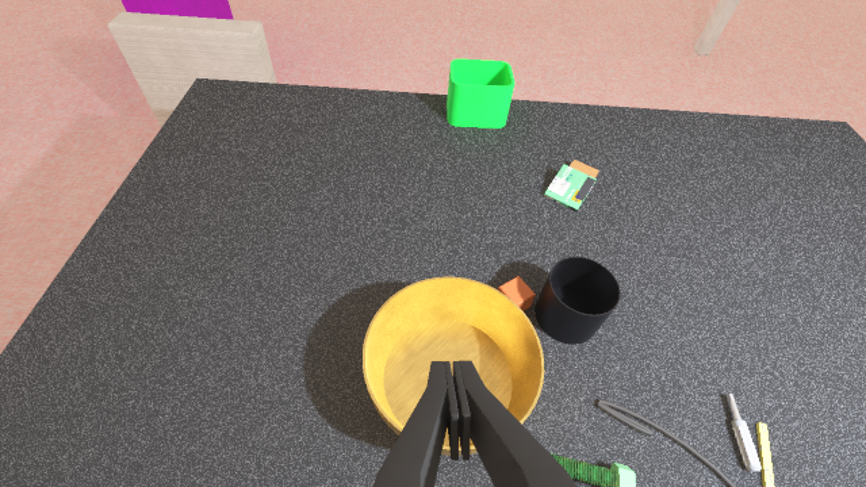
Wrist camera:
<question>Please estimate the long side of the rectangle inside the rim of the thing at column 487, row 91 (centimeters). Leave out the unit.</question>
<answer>11</answer>
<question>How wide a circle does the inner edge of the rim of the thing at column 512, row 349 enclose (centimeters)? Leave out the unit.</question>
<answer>20</answer>
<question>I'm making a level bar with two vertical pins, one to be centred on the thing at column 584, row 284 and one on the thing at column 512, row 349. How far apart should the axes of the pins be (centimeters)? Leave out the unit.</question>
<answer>20</answer>
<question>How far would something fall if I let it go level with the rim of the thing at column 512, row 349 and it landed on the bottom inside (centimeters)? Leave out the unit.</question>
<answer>7</answer>
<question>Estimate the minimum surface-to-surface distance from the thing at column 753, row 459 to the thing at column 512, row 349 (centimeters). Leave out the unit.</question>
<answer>25</answer>
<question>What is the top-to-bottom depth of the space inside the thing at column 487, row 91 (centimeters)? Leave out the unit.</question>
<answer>9</answer>
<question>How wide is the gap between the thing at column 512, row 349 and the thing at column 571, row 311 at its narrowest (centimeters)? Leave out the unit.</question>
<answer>5</answer>
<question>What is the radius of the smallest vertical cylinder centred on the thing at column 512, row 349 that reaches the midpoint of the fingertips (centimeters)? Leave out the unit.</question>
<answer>15</answer>
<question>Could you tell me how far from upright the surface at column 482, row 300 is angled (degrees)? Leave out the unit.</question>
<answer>9</answer>
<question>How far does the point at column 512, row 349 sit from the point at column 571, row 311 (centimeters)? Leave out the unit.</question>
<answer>9</answer>
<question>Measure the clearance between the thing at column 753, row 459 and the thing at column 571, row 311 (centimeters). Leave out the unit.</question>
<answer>17</answer>
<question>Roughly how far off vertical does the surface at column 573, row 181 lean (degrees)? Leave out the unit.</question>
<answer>71</answer>
